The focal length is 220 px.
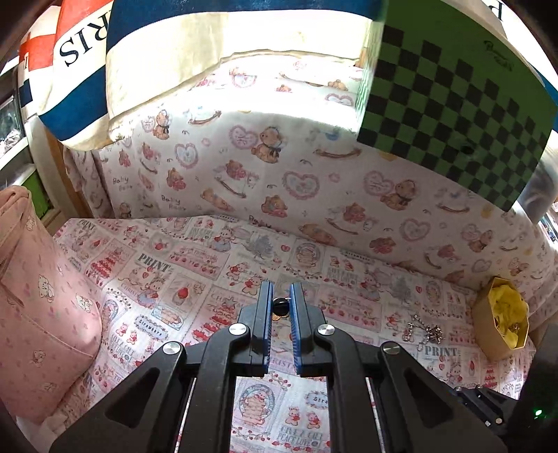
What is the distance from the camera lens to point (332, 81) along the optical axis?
0.208m

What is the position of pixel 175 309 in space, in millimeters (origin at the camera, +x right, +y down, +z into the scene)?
(-98, 73, 179)

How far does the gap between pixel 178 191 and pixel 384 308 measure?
28.1 cm

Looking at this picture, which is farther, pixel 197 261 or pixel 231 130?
pixel 197 261

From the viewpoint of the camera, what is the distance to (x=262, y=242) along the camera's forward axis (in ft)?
0.794

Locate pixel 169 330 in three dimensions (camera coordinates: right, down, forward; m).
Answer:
(-0.098, 0.089, 0.162)

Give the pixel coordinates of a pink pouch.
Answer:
(42,296)

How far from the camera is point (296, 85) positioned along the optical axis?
8.81 inches

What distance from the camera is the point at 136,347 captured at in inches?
5.59

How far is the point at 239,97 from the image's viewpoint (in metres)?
0.191

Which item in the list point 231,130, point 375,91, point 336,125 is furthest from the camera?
point 231,130

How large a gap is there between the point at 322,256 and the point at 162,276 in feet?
0.584

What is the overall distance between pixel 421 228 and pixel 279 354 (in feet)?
0.612

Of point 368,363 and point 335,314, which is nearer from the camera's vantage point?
point 368,363

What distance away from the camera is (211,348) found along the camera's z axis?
69 mm

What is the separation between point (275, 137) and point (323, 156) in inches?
1.80

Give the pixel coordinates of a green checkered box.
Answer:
(453, 105)

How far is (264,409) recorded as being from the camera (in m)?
0.124

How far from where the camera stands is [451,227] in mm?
173
